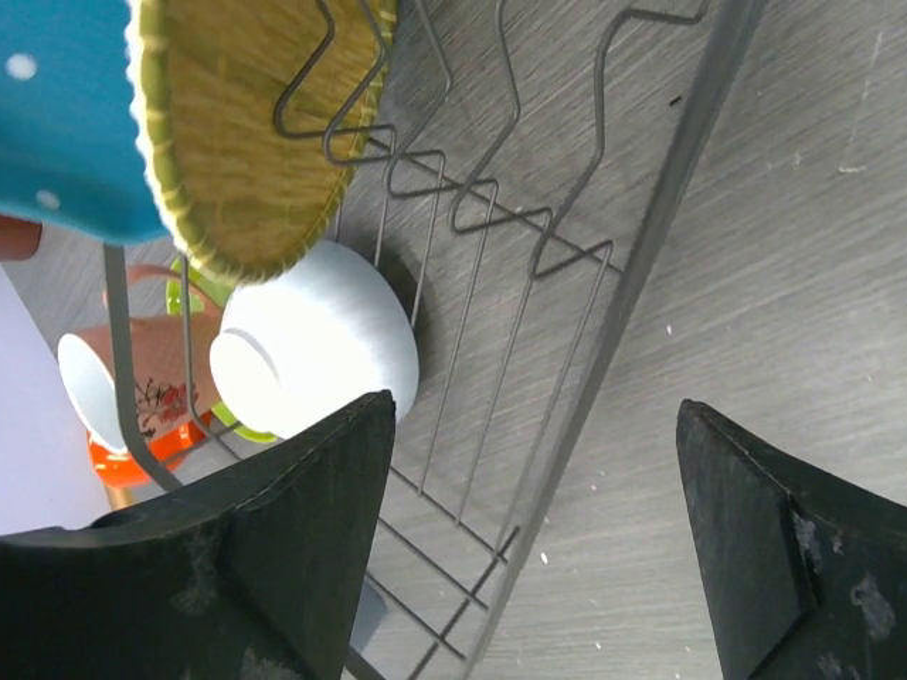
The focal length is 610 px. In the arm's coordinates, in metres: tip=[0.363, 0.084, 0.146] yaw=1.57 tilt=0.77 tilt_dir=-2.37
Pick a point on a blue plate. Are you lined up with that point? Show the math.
Blue plate: pixel (41, 162)
Where the gripper would land if lowered vertically: (717, 289)
Gap right in the image ≈ -0.194 m
Gap up in the image ≈ 0.051 m
Image right, in the arm's axes = (cos(yaw), sin(yaw)) = (cos(1.57), sin(1.57)) = (0.001, 1.000)
Image up, in the arm's axes = (-sin(yaw), cos(yaw)) = (-1.000, 0.001)
Move = gap right · image right + gap up · image up = -0.194 · (0.001, 1.000) + 0.051 · (-1.000, 0.001) = (-0.051, -0.194) m
Target = tip + move = (0.363, 0.084) + (-0.051, -0.194) = (0.312, -0.110) m
Distance to move = √((-0.051)² + (-0.194)²) = 0.201 m
Lined up (within 0.02 m)? 0.201 ≥ 0.02, so no
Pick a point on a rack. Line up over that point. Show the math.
Rack: pixel (445, 466)
Where the gripper would land if lowered vertically: (717, 289)
Gap right in the image ≈ -0.159 m
Gap up in the image ≈ -0.142 m
Image right, in the arm's axes = (cos(yaw), sin(yaw)) = (cos(1.57), sin(1.57)) = (0.001, 1.000)
Image up, in the arm's axes = (-sin(yaw), cos(yaw)) = (-1.000, 0.001)
Move = gap right · image right + gap up · image up = -0.159 · (0.001, 1.000) + (-0.142) · (-1.000, 0.001) = (0.142, -0.159) m
Target = tip + move = (0.363, 0.084) + (0.142, -0.159) = (0.505, -0.075) m
Distance to move = √(0.142² + (-0.159)²) = 0.213 m
Lined up already (within 0.02 m)? 0.213 ≥ 0.02, so no
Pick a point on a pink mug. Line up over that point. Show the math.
Pink mug: pixel (158, 336)
Where the gripper would land if lowered vertically: (717, 289)
Gap right in the image ≈ -0.325 m
Gap up in the image ≈ -0.065 m
Image right, in the arm's axes = (cos(yaw), sin(yaw)) = (cos(1.57), sin(1.57)) = (0.001, 1.000)
Image up, in the arm's axes = (-sin(yaw), cos(yaw)) = (-1.000, 0.001)
Move = gap right · image right + gap up · image up = -0.325 · (0.001, 1.000) + (-0.065) · (-1.000, 0.001) = (0.065, -0.325) m
Target = tip + move = (0.363, 0.084) + (0.065, -0.325) = (0.428, -0.241) m
Distance to move = √(0.065² + (-0.325)²) = 0.331 m
Lined up already (within 0.02 m)? 0.331 ≥ 0.02, so no
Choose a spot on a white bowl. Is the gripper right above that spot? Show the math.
White bowl: pixel (312, 347)
Where the gripper would land if lowered vertically: (717, 289)
Gap right in the image ≈ -0.170 m
Gap up in the image ≈ -0.040 m
Image right, in the arm's axes = (cos(yaw), sin(yaw)) = (cos(1.57), sin(1.57)) = (0.001, 1.000)
Image up, in the arm's axes = (-sin(yaw), cos(yaw)) = (-1.000, 0.001)
Move = gap right · image right + gap up · image up = -0.170 · (0.001, 1.000) + (-0.040) · (-1.000, 0.001) = (0.040, -0.170) m
Target = tip + move = (0.363, 0.084) + (0.040, -0.170) = (0.403, -0.086) m
Distance to move = √(0.040² + (-0.170)²) = 0.175 m
Lined up (within 0.02 m)? 0.175 ≥ 0.02, so no
